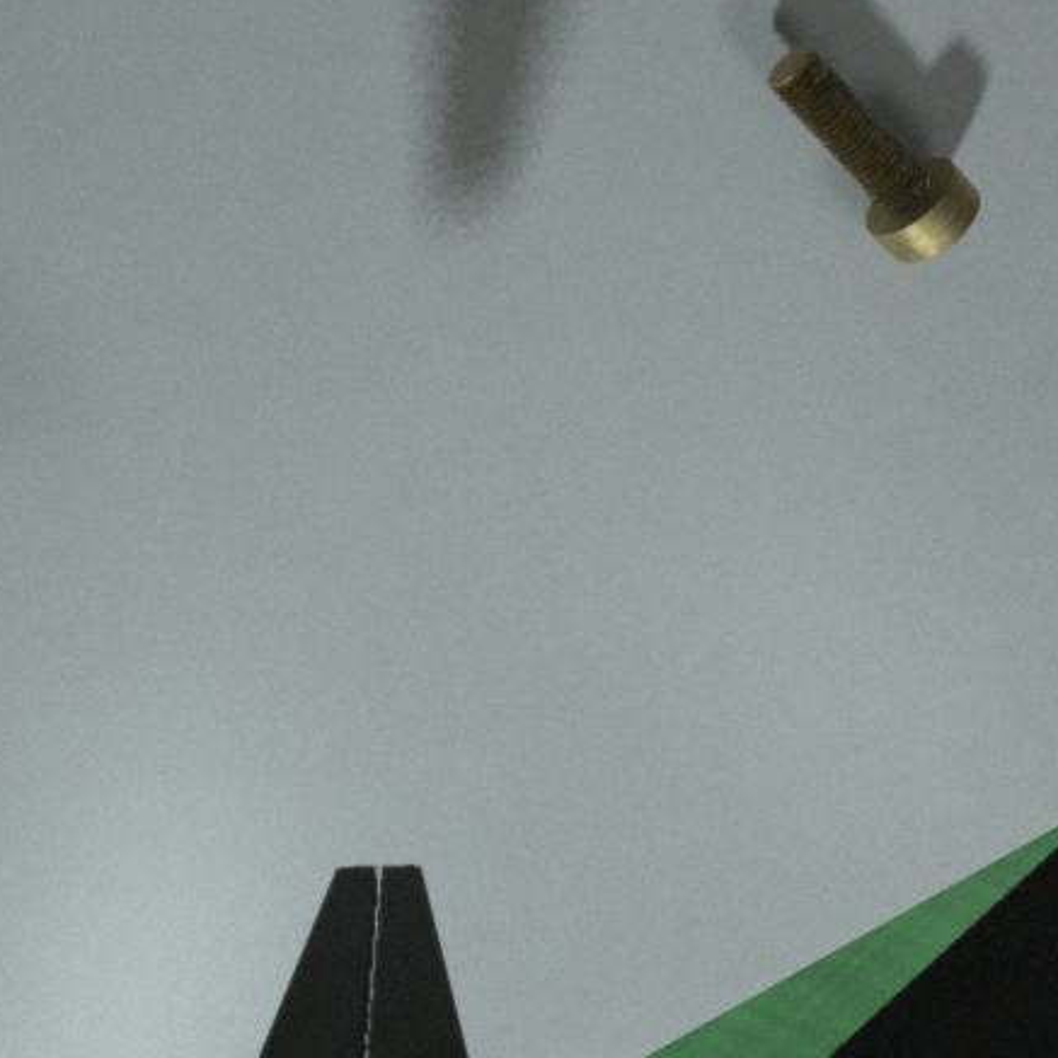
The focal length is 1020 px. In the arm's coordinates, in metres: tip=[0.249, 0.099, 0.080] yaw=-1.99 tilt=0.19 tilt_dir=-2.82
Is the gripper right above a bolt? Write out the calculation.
Bolt: pixel (899, 187)
Where the gripper would land: (355, 637)
Gap right in the image ≈ 0.087 m
Gap up in the image ≈ 0.079 m
Image right, in the arm's axes = (cos(yaw), sin(yaw)) = (cos(-1.99), sin(-1.99)) = (-0.407, -0.913)
Image up, in the arm's axes = (-sin(yaw), cos(yaw)) = (0.913, -0.407)
Move = gap right × image right + gap up × image up = 0.087 × (-0.407, -0.913) + 0.079 × (0.913, -0.407) = (0.037, -0.112) m
Target = tip + move = (0.249, 0.099) + (0.037, -0.112) = (0.286, -0.013) m
Length of the move = √(0.037² + (-0.112)²) = 0.118 m
Lined up (within 0.02 m)? 0.118 ≥ 0.02, so no
